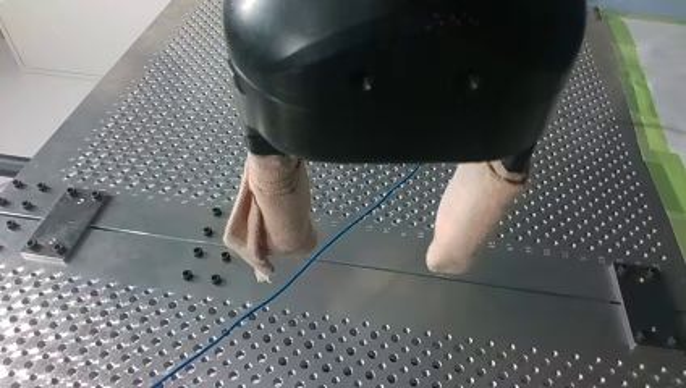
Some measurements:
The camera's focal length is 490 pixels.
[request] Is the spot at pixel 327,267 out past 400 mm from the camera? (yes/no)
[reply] yes
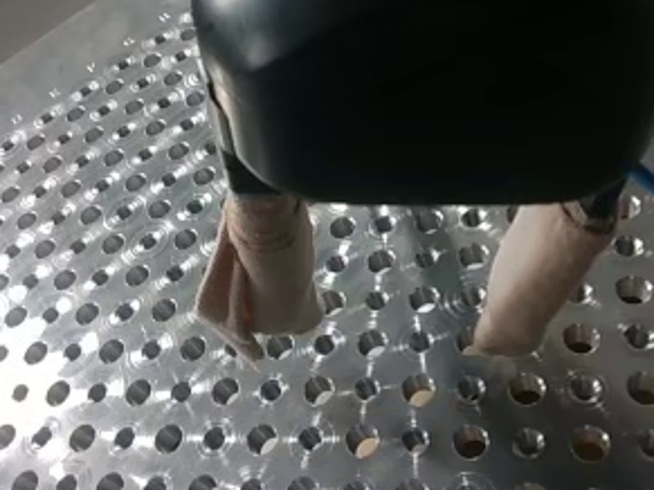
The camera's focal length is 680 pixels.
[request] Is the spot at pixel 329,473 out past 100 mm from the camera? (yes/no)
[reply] yes
